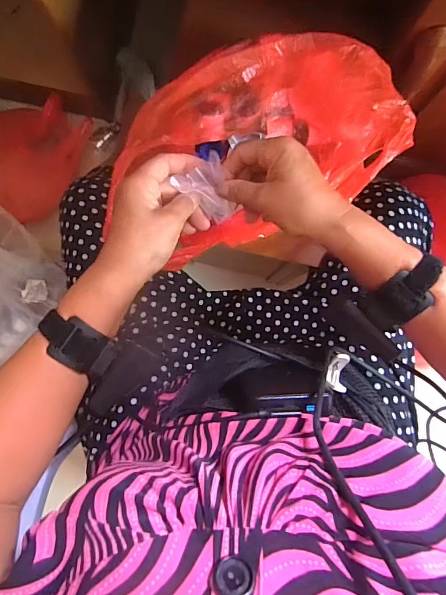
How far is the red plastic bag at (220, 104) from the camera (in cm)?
46.0
